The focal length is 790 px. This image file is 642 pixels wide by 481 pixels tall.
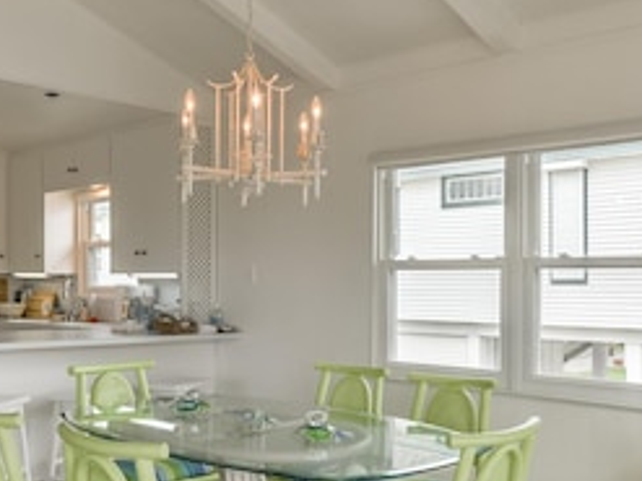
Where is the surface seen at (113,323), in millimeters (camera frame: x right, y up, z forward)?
(-1671, -676, 6274)

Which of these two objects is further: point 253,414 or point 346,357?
point 346,357

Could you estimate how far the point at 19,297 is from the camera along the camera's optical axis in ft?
24.6

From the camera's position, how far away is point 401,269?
4.65 meters

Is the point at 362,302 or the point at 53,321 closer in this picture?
the point at 362,302

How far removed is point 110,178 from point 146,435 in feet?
12.5

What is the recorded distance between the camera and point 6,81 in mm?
4772

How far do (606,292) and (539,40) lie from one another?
130cm

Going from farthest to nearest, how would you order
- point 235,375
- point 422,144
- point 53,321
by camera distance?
point 53,321 > point 235,375 > point 422,144

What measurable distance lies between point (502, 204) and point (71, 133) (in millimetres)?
3751

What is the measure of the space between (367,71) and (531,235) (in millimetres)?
1432

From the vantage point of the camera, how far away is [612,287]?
3.88 meters

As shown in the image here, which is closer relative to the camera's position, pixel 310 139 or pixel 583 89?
pixel 310 139

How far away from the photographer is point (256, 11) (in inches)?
179

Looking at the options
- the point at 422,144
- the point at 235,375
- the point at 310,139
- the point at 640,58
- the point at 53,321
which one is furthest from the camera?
the point at 53,321

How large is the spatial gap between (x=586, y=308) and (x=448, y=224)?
90 centimetres

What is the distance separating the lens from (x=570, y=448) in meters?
3.92

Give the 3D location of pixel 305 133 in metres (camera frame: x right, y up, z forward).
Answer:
(-0.06, 0.37, 2.83)

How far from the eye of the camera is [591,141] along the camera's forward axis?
3.85 metres

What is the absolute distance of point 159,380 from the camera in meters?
5.21

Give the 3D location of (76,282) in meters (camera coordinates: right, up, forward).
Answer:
(-2.19, -0.38, 7.00)

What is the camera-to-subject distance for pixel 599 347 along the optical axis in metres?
3.92

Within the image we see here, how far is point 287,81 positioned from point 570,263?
7.30 feet
